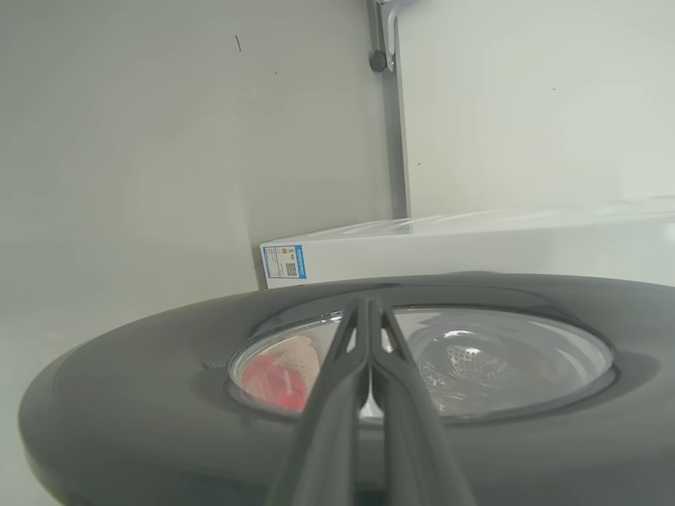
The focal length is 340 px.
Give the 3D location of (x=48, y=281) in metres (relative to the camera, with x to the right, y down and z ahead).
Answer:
(-0.339, 0.034, 0.419)

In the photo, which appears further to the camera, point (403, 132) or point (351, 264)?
point (403, 132)

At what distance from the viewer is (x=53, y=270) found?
42.1 cm

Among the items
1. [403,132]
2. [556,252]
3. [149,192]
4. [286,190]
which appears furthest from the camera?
[403,132]

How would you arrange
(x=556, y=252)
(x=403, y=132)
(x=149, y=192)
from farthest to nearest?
(x=403, y=132), (x=149, y=192), (x=556, y=252)

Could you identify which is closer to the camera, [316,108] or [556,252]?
[556,252]

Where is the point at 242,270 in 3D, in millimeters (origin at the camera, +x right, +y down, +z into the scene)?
(-174, 34, 650)

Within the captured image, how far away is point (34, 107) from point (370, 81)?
2.618 feet

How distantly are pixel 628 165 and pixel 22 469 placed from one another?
1131mm

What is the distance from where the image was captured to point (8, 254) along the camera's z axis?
0.388 meters

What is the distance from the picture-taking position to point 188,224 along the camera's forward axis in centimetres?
56.0

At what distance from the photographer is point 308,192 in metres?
0.786

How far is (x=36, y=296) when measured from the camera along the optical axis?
16.17 inches

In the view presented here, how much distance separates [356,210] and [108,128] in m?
0.596

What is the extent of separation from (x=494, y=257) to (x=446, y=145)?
0.599 m

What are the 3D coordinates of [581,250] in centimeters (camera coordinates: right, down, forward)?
(27.6, -0.3, 36.4)

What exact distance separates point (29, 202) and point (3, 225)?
0.035 metres

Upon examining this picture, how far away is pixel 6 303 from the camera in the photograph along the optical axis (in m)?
0.389

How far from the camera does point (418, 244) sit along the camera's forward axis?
0.479 meters

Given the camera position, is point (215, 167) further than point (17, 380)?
Yes

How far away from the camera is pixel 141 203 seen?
50.0 centimetres

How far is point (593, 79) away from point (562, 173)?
0.670ft

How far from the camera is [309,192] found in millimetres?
790
